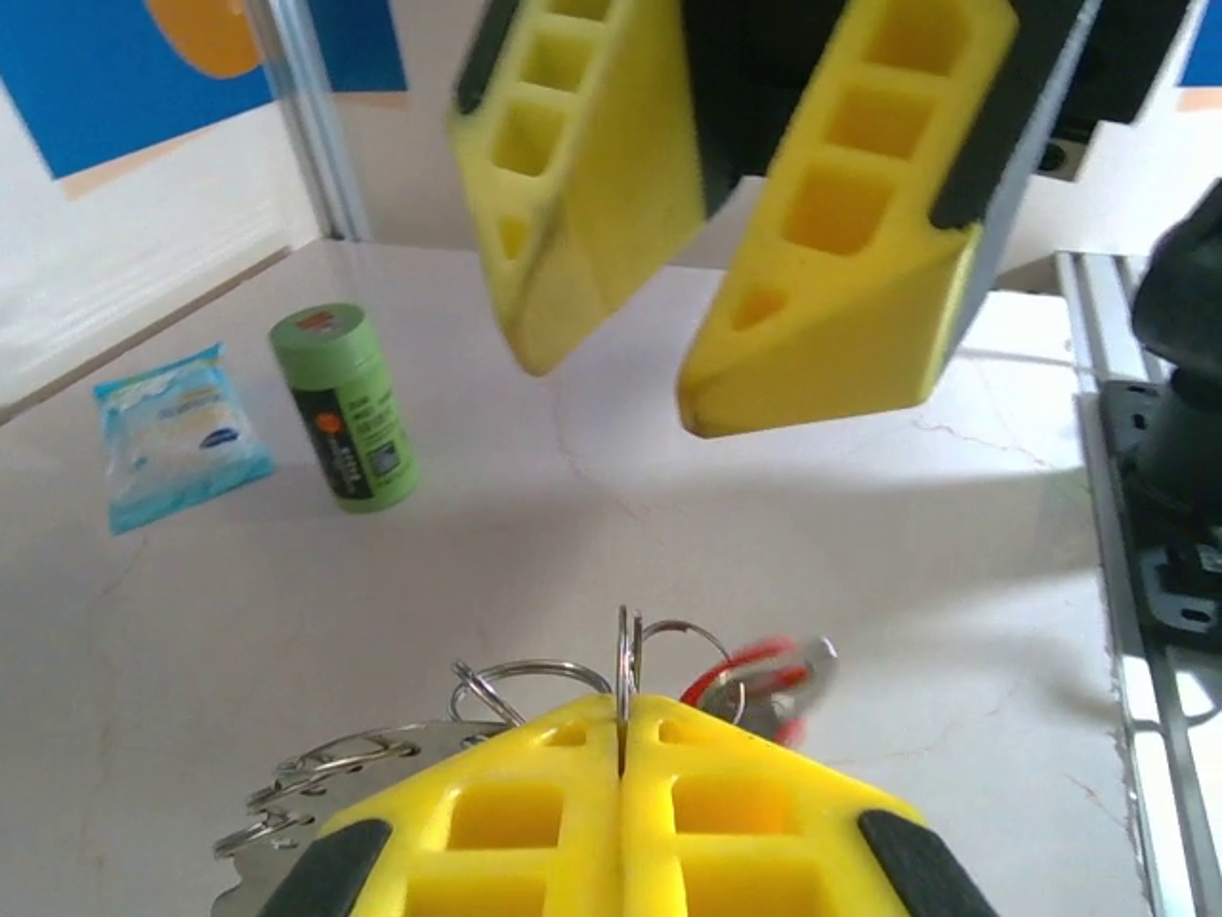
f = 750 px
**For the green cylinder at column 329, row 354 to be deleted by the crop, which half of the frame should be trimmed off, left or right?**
left

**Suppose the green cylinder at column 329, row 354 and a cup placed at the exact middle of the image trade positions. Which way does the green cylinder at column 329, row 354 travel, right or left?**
right

